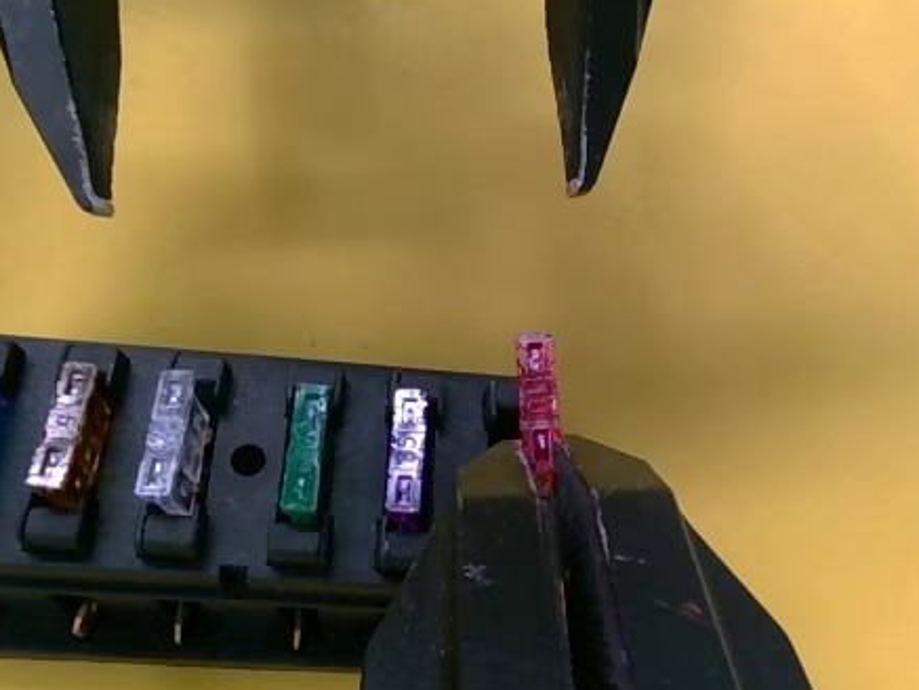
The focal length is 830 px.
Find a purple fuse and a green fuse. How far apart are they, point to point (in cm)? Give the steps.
Purple fuse: at (406, 480), depth ~ 11.6 cm
Green fuse: at (297, 501), depth ~ 11.3 cm
Difference in the image plane ~ 1.5 cm
Depth difference = 11.6 - 11.3 = 0.3 cm
Straight-line distance = sqrt(difference in the image plane**2 + depth difference**2) = sqrt(1.5**2 + 0.3**2) = 1.5 cm
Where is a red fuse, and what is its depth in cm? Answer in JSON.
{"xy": [541, 434], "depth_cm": 9.7}
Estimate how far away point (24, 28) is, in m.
0.111
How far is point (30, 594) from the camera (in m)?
0.118
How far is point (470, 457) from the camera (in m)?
0.124
